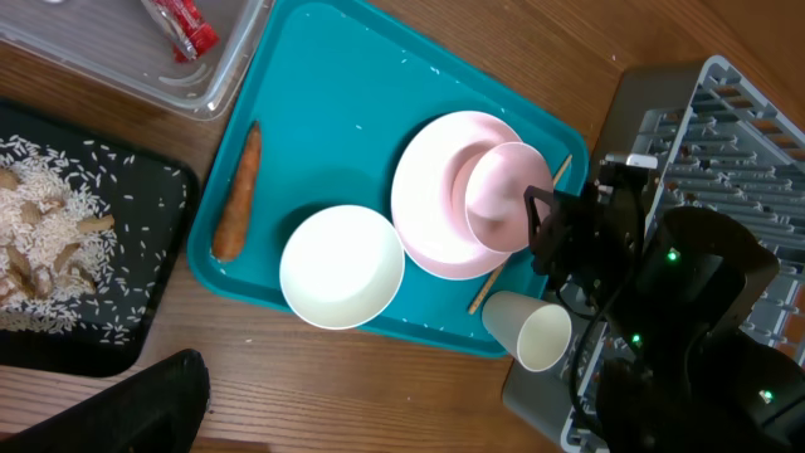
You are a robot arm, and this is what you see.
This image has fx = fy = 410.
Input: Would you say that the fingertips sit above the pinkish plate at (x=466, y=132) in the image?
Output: no
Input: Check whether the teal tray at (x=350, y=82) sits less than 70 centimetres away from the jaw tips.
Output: yes
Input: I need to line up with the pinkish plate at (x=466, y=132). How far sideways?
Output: 6.7 centimetres to the right
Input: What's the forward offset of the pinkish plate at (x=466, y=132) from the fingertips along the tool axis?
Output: about 37.7 centimetres
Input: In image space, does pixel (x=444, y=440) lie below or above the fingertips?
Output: below
